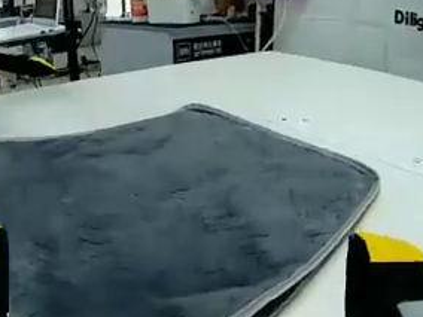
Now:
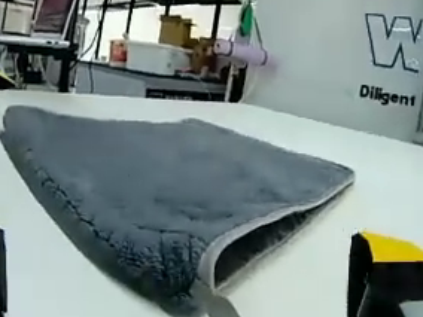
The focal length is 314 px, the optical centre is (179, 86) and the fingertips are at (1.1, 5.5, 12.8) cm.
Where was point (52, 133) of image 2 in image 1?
[22, 177]
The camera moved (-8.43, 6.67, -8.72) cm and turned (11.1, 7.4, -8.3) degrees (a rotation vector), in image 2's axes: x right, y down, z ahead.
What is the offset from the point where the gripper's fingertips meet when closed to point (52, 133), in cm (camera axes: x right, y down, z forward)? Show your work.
Same point in image 1: (22, 177)
Lens distortion: too large to triangulate
Estimated depth ≈ 31.4 cm
Right of the camera ≈ -13.5 cm
Down from the camera ≈ 5.0 cm
Offset = (right, down, depth) − fingertips = (-13.5, 5.0, 31.4) − (1.1, 5.5, 12.8) = (-14.6, -0.5, 18.6) cm
Between the fingers? no
